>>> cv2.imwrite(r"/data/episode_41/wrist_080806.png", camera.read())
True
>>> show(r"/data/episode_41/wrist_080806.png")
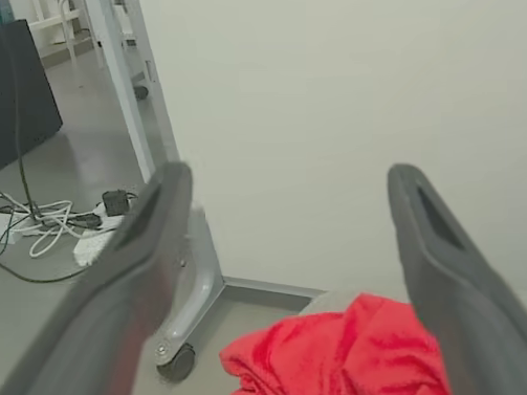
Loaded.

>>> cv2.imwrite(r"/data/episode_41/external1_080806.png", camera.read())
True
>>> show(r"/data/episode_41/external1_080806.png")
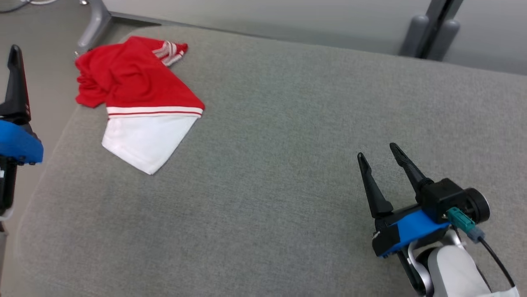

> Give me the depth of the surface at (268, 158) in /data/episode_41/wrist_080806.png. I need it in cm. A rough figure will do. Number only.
83
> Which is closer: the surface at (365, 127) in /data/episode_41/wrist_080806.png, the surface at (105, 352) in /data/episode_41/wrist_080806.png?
surface at (105, 352) in /data/episode_41/wrist_080806.png
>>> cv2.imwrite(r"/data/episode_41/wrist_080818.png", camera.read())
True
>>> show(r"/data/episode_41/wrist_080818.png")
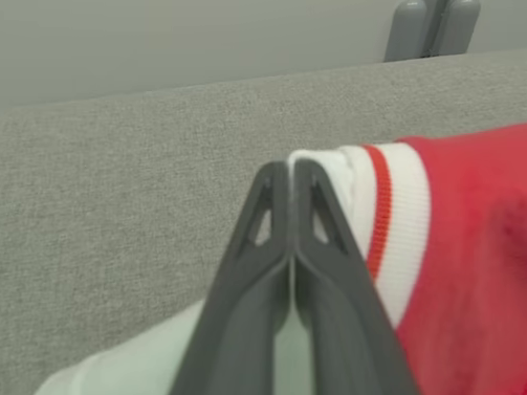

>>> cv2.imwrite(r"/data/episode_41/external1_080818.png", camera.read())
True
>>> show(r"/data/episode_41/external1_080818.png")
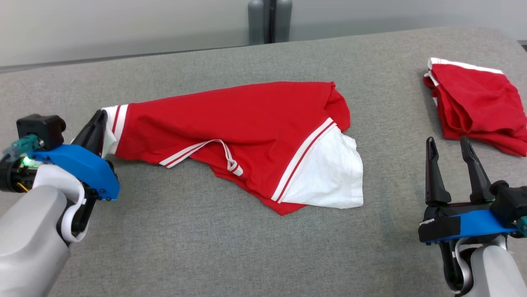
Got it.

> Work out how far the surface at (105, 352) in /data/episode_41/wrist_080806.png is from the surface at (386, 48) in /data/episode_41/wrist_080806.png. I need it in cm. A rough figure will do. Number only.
64
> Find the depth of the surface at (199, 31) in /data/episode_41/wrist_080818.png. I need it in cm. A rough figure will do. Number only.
56
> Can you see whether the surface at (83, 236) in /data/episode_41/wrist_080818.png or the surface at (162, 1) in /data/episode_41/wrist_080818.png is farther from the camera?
surface at (162, 1) in /data/episode_41/wrist_080818.png
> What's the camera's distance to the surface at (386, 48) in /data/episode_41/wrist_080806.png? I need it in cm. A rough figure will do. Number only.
65
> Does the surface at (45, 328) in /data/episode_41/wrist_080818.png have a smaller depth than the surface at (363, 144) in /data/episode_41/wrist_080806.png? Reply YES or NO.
YES.
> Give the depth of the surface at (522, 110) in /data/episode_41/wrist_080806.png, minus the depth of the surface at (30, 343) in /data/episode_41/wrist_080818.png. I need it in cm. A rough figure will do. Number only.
42
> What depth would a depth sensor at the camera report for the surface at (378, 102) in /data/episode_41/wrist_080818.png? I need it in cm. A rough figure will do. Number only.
30
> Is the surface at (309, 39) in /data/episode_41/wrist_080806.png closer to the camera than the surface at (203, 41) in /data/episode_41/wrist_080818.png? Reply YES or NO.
NO.
